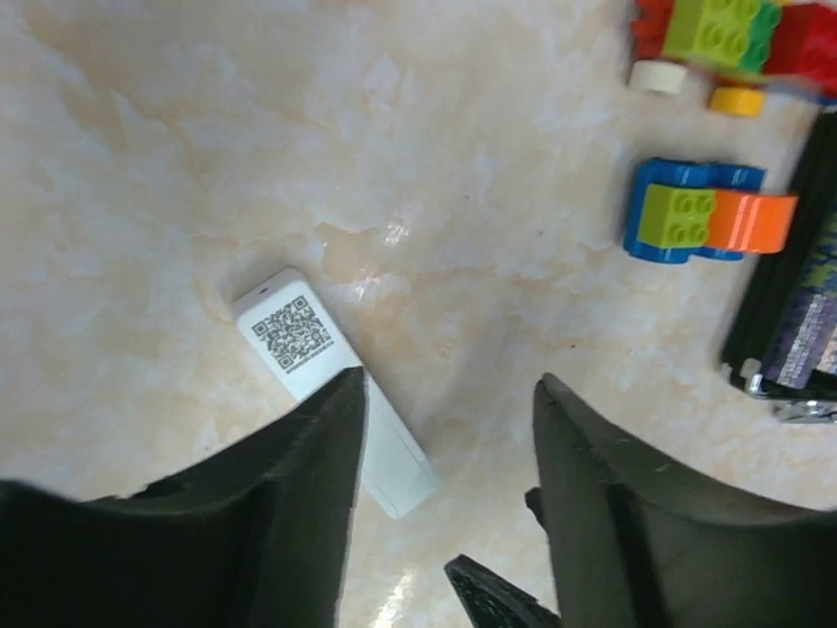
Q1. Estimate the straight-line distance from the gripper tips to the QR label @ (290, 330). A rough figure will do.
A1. Approx. 12cm

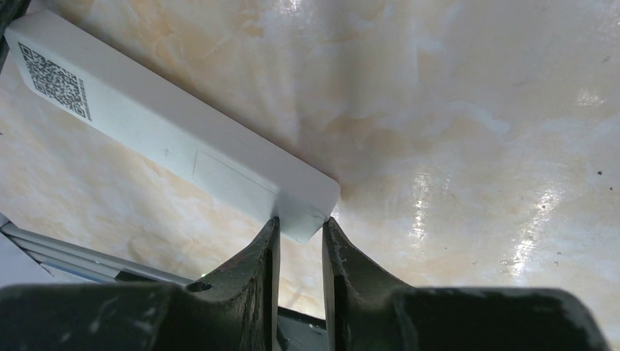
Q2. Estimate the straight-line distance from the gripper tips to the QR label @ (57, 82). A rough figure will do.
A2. Approx. 12cm

